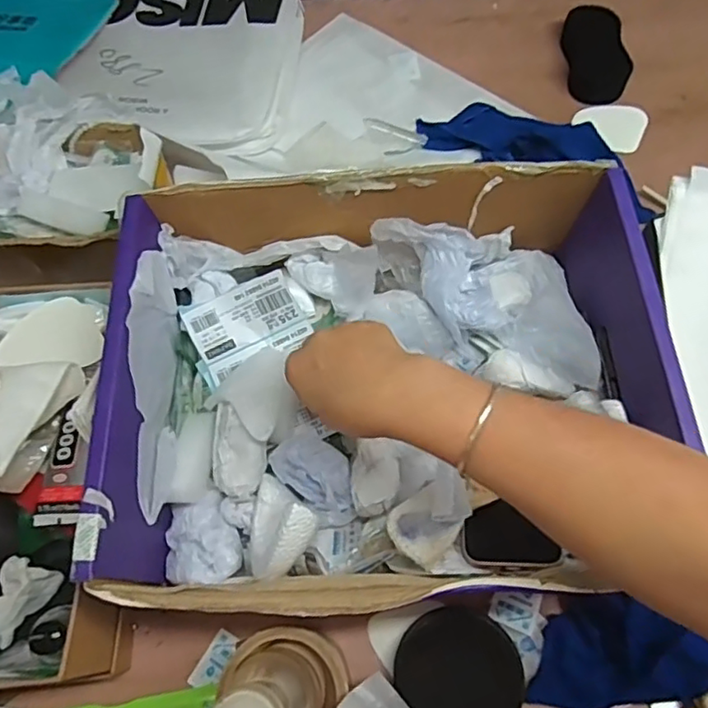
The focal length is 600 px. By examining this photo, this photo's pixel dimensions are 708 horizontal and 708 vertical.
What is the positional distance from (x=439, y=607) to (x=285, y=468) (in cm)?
16.6

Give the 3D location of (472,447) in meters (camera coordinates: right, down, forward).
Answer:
(0.064, 0.050, 0.324)

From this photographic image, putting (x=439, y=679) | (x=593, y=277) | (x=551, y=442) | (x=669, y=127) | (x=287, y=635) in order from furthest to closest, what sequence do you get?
(x=669, y=127) → (x=593, y=277) → (x=439, y=679) → (x=287, y=635) → (x=551, y=442)

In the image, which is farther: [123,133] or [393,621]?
[123,133]

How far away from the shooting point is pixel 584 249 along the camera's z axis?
0.537 m

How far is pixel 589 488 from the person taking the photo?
29.2 cm

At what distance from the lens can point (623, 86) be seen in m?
0.685

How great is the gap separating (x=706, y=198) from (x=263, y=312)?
1.284ft

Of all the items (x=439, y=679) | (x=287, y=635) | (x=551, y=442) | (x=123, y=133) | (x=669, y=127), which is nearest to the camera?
(x=551, y=442)

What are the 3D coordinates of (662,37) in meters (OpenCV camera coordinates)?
(0.363, -0.373, 0.693)

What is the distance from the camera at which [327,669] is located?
415 millimetres

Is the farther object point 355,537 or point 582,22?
point 582,22

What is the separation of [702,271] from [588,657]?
12.96 inches

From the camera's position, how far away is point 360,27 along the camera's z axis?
74.0 centimetres

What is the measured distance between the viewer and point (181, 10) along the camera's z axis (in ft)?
2.403

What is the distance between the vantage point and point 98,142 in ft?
1.939

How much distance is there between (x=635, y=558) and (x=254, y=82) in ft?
2.010

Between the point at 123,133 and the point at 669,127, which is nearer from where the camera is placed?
the point at 123,133

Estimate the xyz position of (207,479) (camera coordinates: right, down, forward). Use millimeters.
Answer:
(-122, 104, 500)

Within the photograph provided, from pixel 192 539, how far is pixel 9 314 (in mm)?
251

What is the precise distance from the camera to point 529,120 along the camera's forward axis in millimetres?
660

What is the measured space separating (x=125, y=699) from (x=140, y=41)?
2.279ft

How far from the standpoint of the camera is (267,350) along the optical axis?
0.533m
